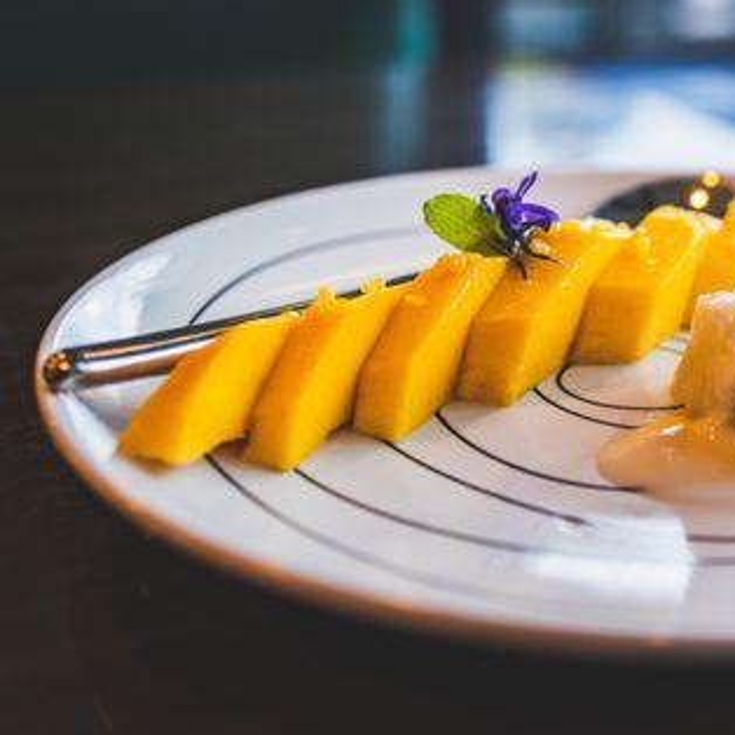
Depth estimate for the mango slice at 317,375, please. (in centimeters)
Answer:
The camera is 36.7cm from the mango slice at 317,375.
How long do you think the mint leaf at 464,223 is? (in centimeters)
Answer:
2.1cm.
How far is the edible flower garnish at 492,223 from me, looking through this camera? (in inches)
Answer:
About 16.4in from the camera.
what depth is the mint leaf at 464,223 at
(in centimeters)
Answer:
Roughly 41.4cm from the viewpoint.
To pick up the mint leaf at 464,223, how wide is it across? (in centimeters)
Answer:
1.1cm
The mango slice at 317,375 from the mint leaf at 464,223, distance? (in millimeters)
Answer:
The distance is about 63mm.
